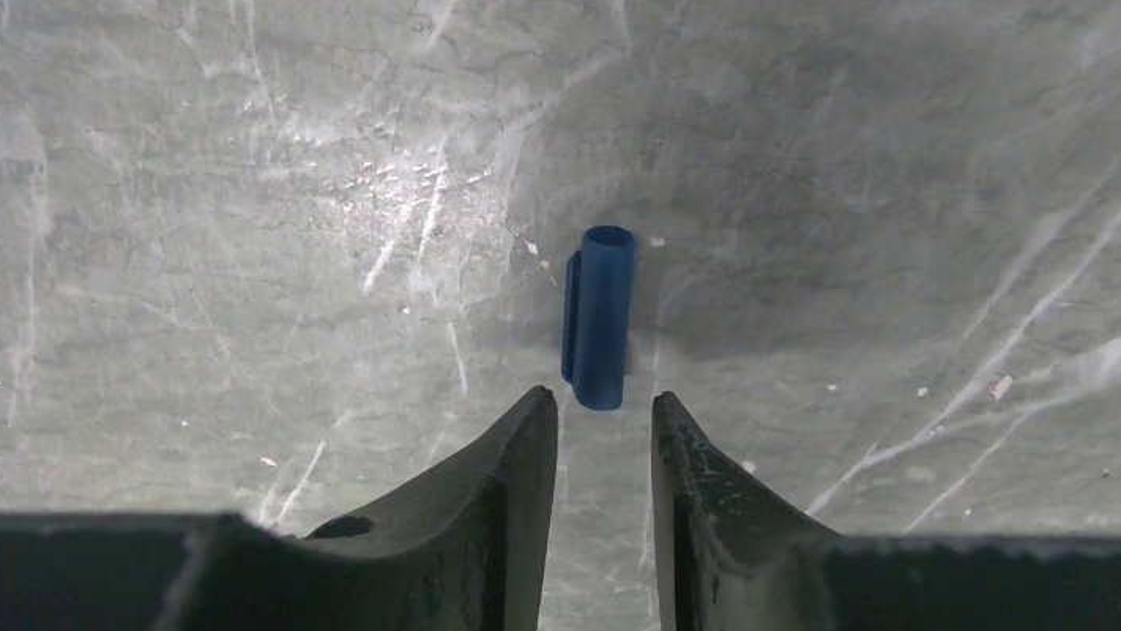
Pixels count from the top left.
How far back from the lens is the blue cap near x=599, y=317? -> Approximately 15 centimetres
